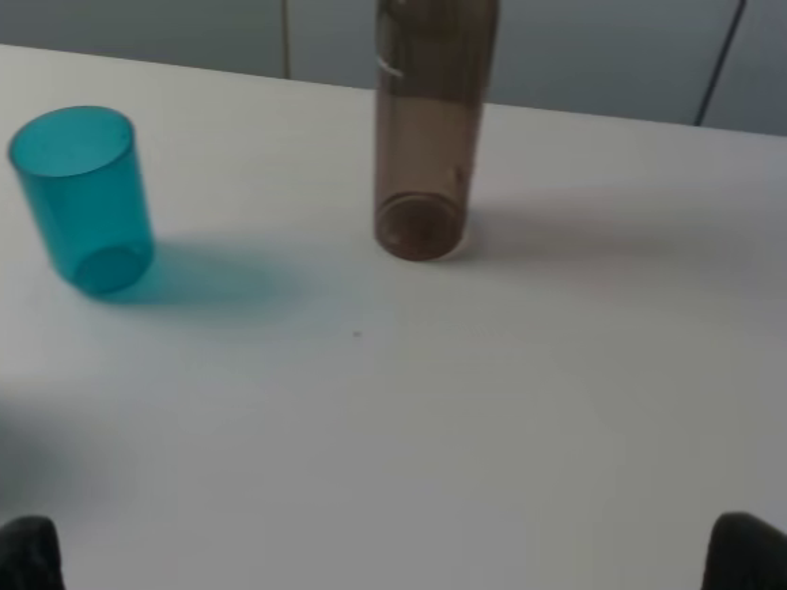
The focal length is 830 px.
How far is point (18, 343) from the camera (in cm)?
47.6
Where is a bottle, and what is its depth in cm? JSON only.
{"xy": [435, 44], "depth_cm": 41.4}
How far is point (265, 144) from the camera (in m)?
0.59
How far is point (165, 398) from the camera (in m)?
0.45
